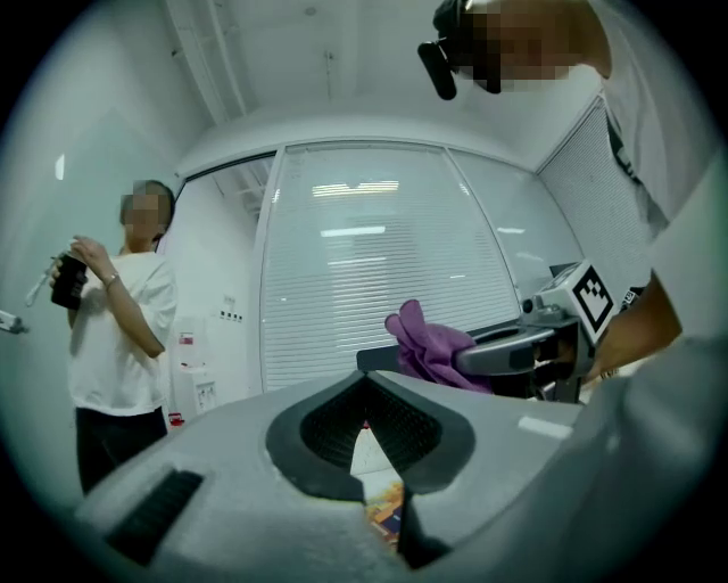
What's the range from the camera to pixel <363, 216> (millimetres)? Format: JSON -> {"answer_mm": 831}
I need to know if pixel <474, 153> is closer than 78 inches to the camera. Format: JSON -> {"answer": true}
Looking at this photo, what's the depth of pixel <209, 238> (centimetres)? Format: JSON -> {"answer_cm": 108}
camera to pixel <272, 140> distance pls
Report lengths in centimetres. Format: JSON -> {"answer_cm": 99}
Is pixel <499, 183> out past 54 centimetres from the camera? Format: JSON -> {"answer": true}
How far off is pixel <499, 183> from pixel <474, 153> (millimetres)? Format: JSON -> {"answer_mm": 391}
